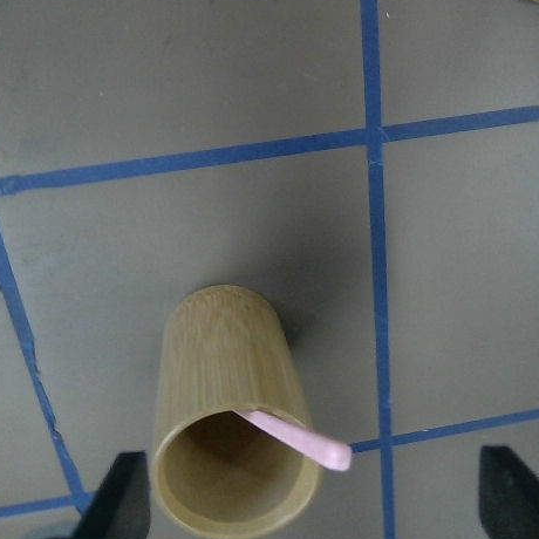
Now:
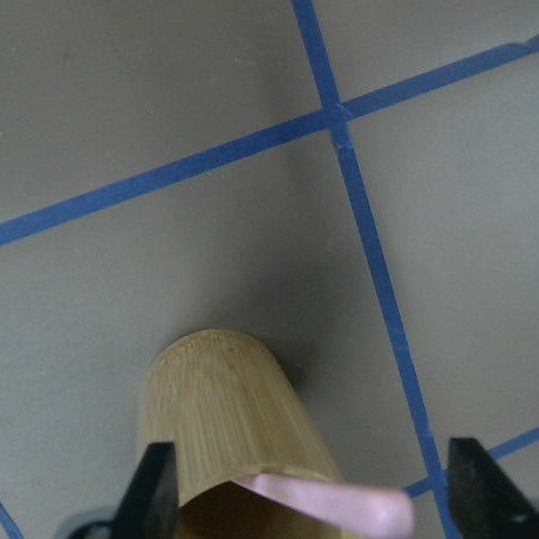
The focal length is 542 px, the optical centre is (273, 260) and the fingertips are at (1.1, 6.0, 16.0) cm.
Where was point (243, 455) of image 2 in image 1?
[246, 394]
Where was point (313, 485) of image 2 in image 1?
[294, 427]
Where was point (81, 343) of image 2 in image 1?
[129, 274]
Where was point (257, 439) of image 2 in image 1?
[257, 384]
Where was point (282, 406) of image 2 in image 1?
[279, 361]
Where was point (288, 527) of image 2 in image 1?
[265, 450]
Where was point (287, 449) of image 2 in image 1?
[278, 396]
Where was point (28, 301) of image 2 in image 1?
[94, 232]
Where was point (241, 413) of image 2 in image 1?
[249, 362]
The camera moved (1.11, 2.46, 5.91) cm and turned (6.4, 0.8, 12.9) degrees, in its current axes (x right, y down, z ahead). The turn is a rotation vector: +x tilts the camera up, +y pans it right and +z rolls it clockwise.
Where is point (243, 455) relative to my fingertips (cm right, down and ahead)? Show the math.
Same point in image 1: (246, 394)
Lens distortion: small
Without the rotation = (246, 394) rotated by (-6.4, -0.8, -12.9) degrees = (276, 464)
Parallax in x = 276 − 243 = 33 px
Pixels from centre = 276 − 273 = 3 px
Depth = (focal length × move right − pixels from centre × move ahead) ÷ parallax = (542 × 1.11 − 3 × 5.91) ÷ 33 = (601.62 − 17.73) ÷ 33 = 583.89 ÷ 33 = 17.7 cm
Right of the camera = (x − centre x) × depth ÷ focal length = (243 − 273) × 17.7 ÷ 542 = -1.0 cm
Down from the camera = (y − centre y) × depth ÷ focal length = (455 − 260) × 17.7 ÷ 542 = 6.4 cm
Offset = (right, down, depth) − fingertips = (-1.0, 6.4, 17.7) − (1.1, 6.0, 16.0) = (-2.1, 0.4, 1.7) cm
Between the fingers? no
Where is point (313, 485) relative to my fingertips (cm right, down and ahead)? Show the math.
Same point in image 1: (294, 427)
Lens distortion: small
Without the rotation = (294, 427) rotated by (-6.4, -0.8, -12.9) degrees = (332, 487)
Parallax in x = 332 − 313 = 19 px
Pixels from centre = 332 − 273 = 59 px
Depth = (focal length × move right − pixels from centre × move ahead) ÷ parallax = (542 × 1.11 − 59 × 5.91) ÷ 19 = (601.62 − 348.69) ÷ 19 = 252.93 ÷ 19 = 13.3 cm
Right of the camera = (x − centre x) × depth ÷ focal length = (313 − 273) × 13.3 ÷ 542 = 1.0 cm
Down from the camera = (y − centre y) × depth ÷ focal length = (485 − 260) × 13.3 ÷ 542 = 5.5 cm
Offset = (right, down, depth) − fingertips = (1.0, 5.5, 13.3) − (1.1, 6.0, 16.0) = (-0.1, -0.5, -2.7) cm
Between the fingers? maybe
